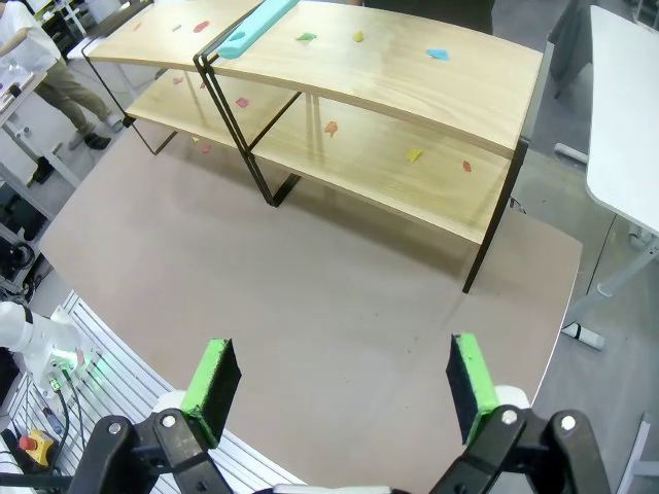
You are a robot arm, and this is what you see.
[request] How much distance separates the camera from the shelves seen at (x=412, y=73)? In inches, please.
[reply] Its depth is about 14.3 in.
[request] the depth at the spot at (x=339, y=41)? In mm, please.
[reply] Depth: 410 mm.
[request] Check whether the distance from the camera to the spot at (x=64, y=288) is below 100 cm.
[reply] No.
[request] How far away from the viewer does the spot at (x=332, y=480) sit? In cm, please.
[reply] It's 49.7 cm away.
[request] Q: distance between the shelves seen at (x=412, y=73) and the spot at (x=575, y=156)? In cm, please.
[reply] It comes to 189.1 cm.
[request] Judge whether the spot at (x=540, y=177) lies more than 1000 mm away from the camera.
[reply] Yes.
